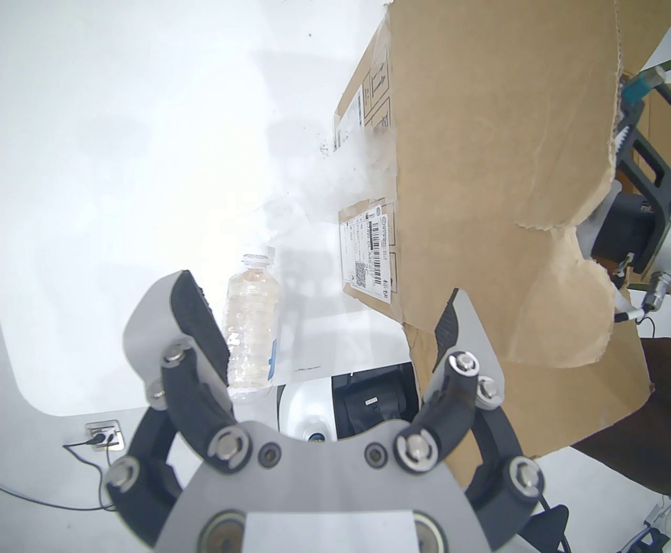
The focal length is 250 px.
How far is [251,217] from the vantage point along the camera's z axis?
310 mm

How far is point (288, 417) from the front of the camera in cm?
68.1

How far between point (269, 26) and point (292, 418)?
2.593 ft

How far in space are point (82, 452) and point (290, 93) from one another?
1.357m

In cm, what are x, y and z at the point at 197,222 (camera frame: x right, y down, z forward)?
(-15.4, -6.7, 29.6)

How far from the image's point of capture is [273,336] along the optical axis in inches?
11.93

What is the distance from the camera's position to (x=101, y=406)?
0.294 metres

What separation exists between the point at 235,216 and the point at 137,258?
0.406 feet

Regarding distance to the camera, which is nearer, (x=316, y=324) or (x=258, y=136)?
(x=258, y=136)

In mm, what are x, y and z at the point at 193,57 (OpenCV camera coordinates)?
(-152, -254, 269)

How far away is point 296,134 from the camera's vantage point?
309 mm

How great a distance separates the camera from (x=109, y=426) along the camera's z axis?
871mm

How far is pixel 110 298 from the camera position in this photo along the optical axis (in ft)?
0.927

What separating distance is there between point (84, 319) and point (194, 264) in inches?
5.59

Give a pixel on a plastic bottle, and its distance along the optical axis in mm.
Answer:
[250, 324], 290 mm

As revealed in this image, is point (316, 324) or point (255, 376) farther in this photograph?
point (316, 324)

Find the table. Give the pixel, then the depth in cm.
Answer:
(131,156), 26.9 cm

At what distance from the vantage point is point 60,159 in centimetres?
25.0
